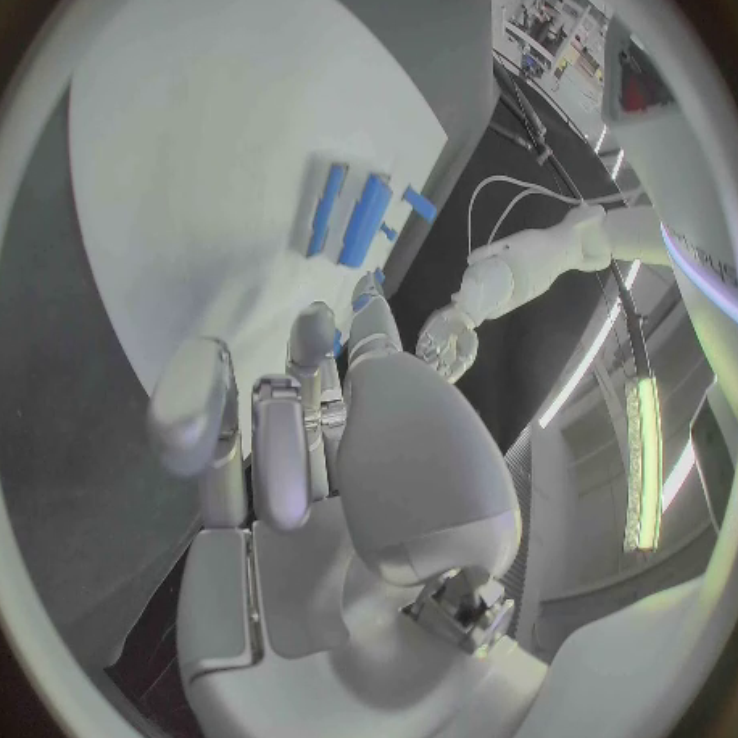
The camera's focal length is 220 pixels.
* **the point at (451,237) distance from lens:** 72 cm
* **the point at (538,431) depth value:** 192 cm
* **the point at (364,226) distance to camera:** 15 cm
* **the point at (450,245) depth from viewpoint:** 74 cm
